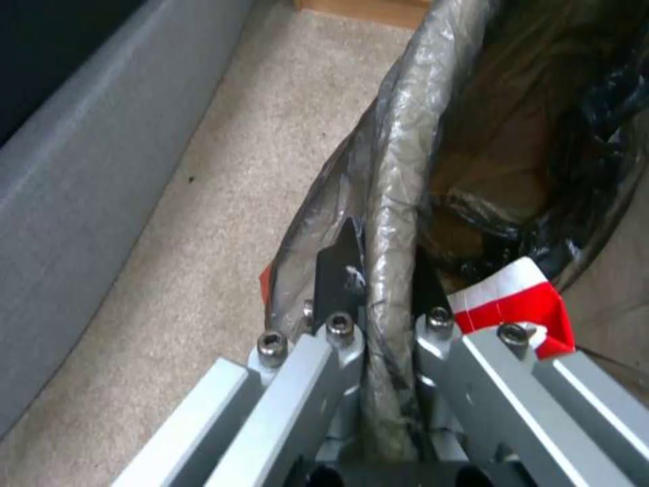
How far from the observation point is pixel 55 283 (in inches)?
15.18

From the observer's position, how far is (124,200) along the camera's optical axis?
45.9 centimetres

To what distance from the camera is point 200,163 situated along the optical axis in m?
0.578

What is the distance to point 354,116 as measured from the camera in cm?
62.7

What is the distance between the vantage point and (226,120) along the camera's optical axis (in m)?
0.624

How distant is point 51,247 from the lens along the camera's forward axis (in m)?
0.369

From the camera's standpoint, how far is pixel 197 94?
1.929 feet

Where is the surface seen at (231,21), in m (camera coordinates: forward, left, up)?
(0.656, 0.185, 0.336)

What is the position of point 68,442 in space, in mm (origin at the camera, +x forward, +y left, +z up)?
(393, 308, -178)

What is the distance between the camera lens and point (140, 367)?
430 millimetres

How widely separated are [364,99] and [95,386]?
561mm

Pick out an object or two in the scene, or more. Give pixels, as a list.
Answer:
- bin (395, 190)

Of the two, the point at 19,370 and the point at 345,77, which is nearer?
the point at 19,370

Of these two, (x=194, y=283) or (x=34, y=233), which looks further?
(x=194, y=283)

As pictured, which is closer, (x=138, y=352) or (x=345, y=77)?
(x=138, y=352)

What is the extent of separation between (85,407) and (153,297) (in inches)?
5.00

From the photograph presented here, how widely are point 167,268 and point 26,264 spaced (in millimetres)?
167

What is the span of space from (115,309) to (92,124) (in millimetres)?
194
